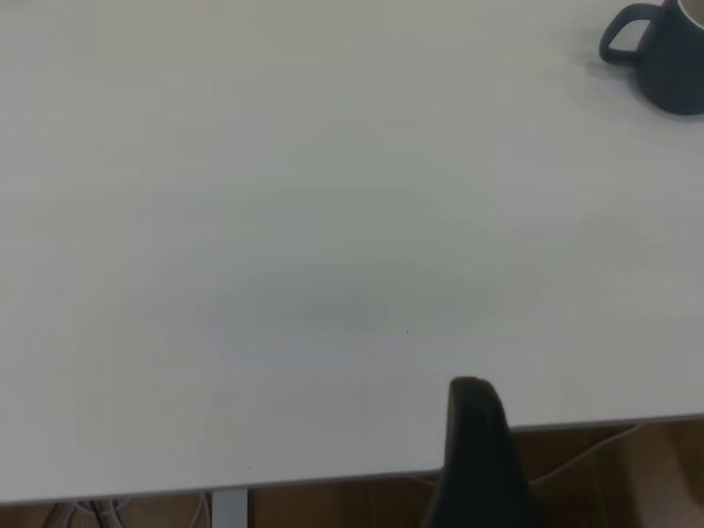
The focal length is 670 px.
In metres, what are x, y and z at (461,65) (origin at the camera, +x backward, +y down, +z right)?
(-0.584, -0.179, 0.088)

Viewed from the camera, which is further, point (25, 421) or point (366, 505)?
point (366, 505)

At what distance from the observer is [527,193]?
1.747 feet

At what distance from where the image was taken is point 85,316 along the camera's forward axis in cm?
49.4

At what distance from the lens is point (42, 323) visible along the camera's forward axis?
1.614 feet

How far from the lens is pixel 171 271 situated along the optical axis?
50.8 cm

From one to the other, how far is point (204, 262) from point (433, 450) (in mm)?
432

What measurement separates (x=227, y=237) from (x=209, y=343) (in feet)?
0.282

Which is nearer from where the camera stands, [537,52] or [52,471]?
[52,471]

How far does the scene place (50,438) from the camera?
1.506 ft

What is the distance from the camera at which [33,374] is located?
18.77 inches

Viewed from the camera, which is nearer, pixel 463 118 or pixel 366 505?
pixel 463 118

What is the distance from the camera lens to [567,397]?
468 millimetres

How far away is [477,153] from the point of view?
1.796 ft

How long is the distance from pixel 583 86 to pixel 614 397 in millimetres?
266

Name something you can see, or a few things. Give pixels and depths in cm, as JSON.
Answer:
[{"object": "grey cup", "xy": [666, 55], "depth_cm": 50.6}]

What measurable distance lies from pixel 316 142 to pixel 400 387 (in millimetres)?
215

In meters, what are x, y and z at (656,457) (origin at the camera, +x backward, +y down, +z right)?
(-1.270, 0.346, 0.553)
